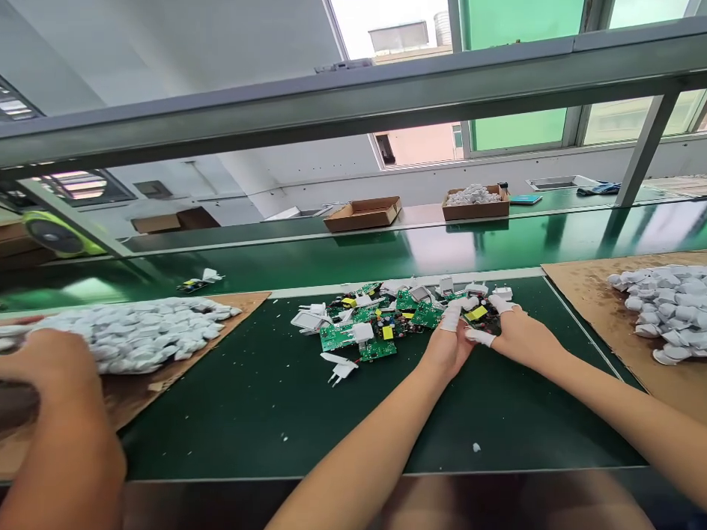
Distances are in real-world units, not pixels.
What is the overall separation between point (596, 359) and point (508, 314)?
14.9cm

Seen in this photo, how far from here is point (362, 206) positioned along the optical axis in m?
1.28

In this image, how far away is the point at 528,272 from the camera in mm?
400

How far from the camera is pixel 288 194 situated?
3.03m

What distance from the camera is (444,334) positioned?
0.25 meters

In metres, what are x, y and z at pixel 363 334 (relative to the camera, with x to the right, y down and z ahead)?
(0.015, 0.132, 0.357)

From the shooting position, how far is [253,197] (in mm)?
2636

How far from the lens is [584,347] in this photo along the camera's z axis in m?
0.23

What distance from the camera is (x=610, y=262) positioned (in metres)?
0.35

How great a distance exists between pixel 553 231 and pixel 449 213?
8.058 ft

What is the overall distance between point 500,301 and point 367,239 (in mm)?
837

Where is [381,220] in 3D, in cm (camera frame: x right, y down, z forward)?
(10.7, -23.4, 95.4)

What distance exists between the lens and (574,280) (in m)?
0.34

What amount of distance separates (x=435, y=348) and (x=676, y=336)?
28.2 centimetres

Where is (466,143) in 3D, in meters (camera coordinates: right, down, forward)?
(0.886, -1.349, 1.756)

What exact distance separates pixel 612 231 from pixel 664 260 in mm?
493

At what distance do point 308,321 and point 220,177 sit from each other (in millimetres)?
2381

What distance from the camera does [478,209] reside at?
0.73 meters
